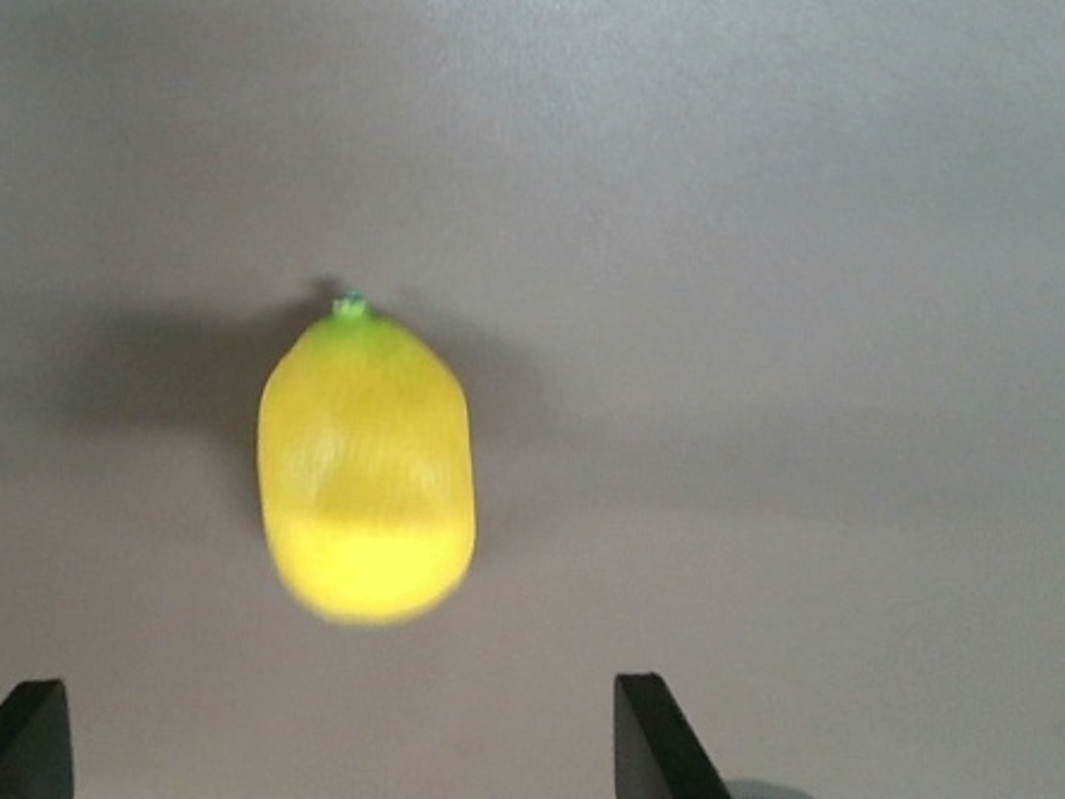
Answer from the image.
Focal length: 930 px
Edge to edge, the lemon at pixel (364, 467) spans 5.3 centimetres.
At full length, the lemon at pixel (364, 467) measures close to 8.5 centimetres.
